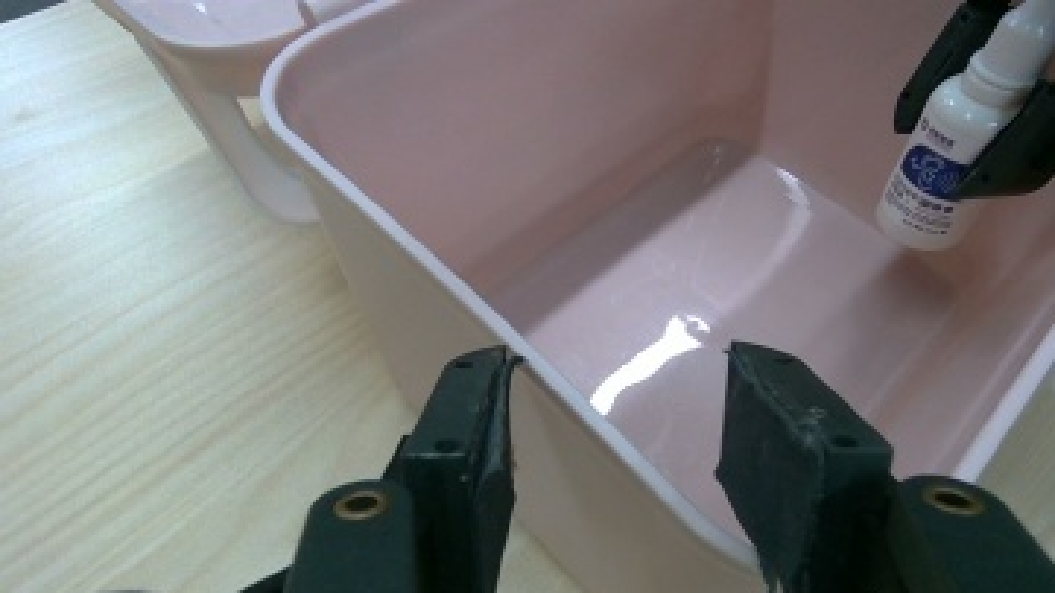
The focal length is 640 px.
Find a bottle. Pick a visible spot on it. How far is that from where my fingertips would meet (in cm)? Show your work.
Where the fingertips would meet: pixel (624, 393), depth ≈ 11.4 cm
Bottle: pixel (977, 100), depth ≈ 18.5 cm
Ahead = object depth − fingertip depth = 18.5 − 11.4 = 7.1 cm
Right of the fingertips ≈ 11.0 cm
Down from the fingertips ≈ -8.1 cm
Total distance = √(ahead² + right² + down²) = √(7.1² + 11.0² + (-8.1)²) = 15.4 cm
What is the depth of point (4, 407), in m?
0.229
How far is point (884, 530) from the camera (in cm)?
6.9
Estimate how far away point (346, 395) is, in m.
0.236
